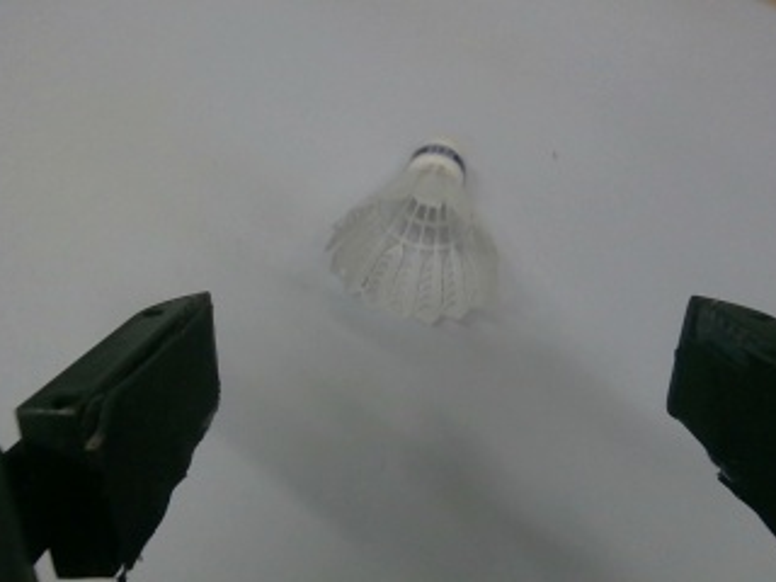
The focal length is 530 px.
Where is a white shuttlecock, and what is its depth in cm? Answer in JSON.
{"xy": [413, 250], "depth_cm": 23.3}
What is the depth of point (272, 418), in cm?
20.0
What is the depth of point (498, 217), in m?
0.243
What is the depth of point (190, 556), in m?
0.180
